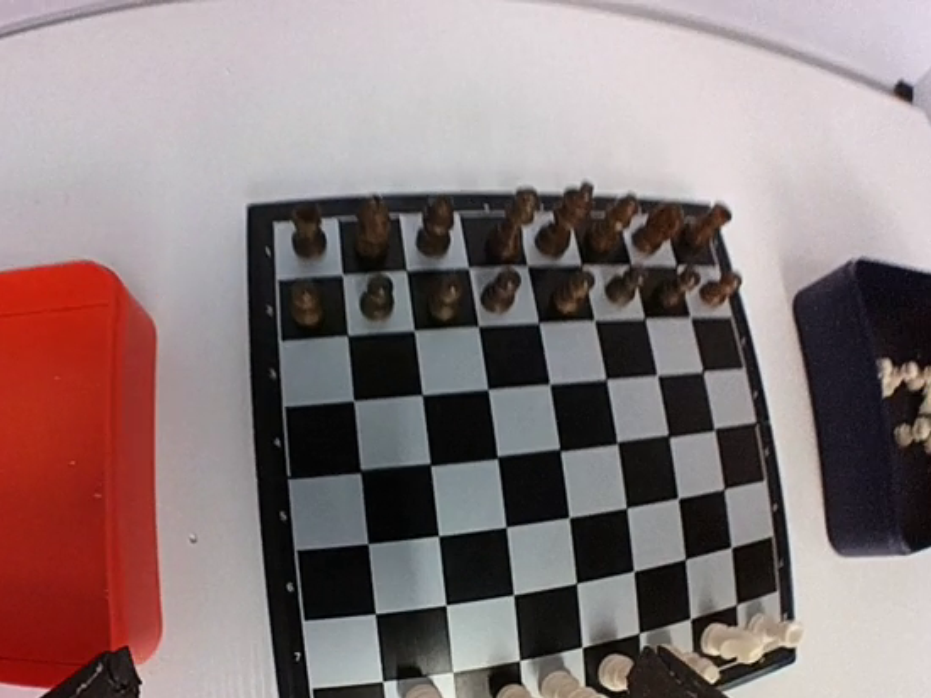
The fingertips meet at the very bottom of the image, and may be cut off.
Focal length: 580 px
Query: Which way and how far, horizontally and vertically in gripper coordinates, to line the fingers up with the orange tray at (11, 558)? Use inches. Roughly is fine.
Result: 8 left; 4 down
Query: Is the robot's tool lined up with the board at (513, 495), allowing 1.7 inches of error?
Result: no
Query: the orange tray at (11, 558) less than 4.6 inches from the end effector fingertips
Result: no
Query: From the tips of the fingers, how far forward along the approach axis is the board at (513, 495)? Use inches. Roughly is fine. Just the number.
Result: 6
